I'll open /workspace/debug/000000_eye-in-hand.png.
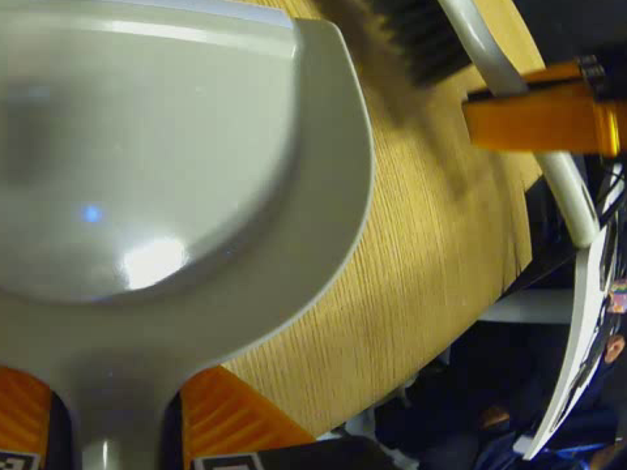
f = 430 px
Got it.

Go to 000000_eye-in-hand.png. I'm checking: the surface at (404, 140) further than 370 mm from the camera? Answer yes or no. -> No
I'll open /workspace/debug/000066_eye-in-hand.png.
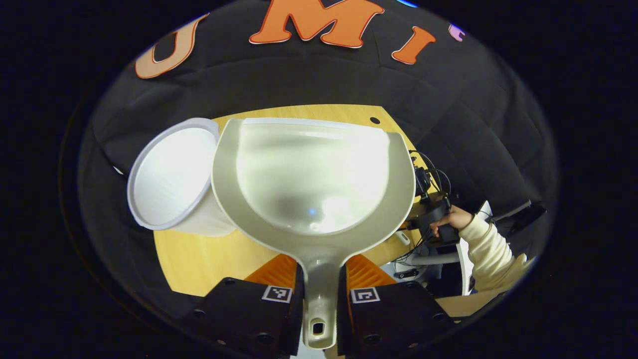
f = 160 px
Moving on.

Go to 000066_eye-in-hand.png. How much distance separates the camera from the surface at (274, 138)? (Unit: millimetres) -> Approximately 161 mm
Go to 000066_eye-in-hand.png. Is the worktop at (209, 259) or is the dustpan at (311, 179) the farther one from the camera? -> The worktop
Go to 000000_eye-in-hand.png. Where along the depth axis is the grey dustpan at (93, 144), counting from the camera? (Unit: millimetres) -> Approximately 132 mm
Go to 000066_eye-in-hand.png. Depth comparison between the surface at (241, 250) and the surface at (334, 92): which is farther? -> The surface at (334, 92)
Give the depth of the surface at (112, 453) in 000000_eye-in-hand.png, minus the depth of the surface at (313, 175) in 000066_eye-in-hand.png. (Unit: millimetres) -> -73 mm
